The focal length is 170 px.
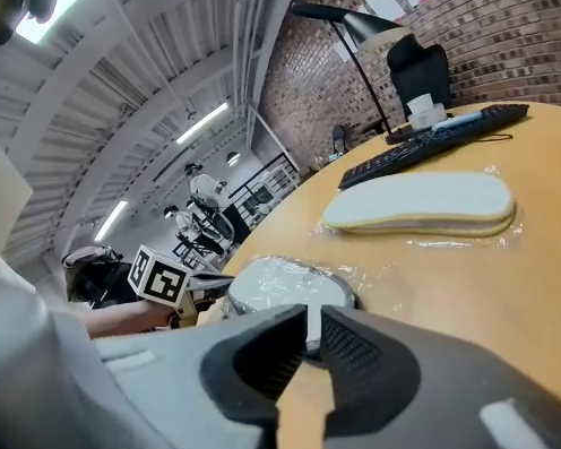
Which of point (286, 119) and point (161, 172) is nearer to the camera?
point (286, 119)

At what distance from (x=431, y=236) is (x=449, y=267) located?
1.81 inches

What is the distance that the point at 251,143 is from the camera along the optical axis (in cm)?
535.6

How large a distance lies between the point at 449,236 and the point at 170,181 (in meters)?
5.981

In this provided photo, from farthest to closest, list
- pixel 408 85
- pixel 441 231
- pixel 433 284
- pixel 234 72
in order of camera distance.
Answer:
pixel 234 72 > pixel 408 85 > pixel 441 231 > pixel 433 284

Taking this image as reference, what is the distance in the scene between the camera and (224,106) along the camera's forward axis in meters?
3.001

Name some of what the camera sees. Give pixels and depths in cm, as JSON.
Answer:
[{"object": "slipper", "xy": [277, 283], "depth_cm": 22.7}]

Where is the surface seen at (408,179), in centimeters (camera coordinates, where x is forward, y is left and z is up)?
(19.1, -17.6, 6.4)

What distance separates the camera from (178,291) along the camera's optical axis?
0.807ft

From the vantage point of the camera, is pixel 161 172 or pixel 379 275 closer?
pixel 379 275

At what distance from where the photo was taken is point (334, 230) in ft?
0.969

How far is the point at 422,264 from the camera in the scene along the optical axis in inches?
5.16

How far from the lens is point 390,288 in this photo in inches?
5.55

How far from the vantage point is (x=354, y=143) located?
2.228m

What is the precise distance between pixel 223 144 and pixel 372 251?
574.1 centimetres

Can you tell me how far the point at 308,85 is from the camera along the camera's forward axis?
2075 mm

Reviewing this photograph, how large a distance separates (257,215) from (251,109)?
115.71 inches

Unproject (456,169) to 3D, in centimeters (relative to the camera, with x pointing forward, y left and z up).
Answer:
(17.0, -26.4, 8.7)
